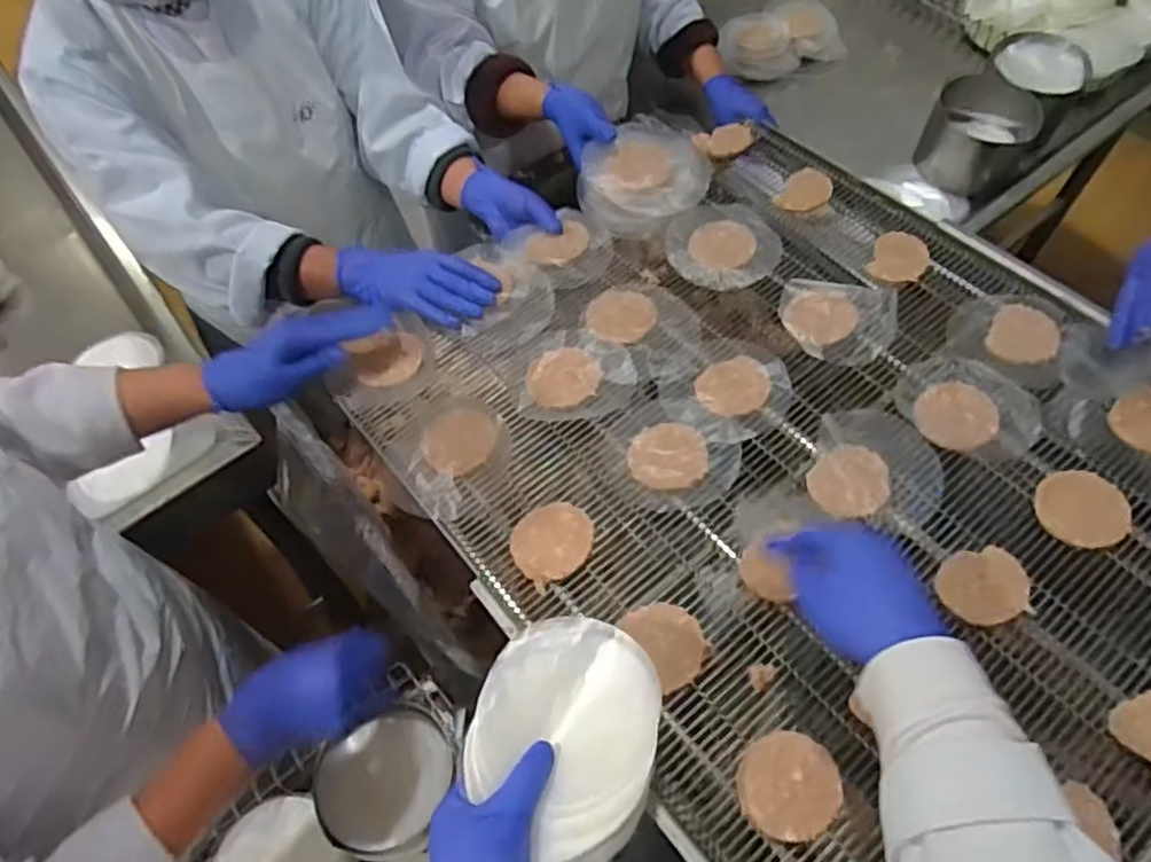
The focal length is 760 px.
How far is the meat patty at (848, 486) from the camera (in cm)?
66.5
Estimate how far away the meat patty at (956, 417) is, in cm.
69.0
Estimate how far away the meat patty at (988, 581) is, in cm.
60.5
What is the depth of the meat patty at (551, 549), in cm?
65.7
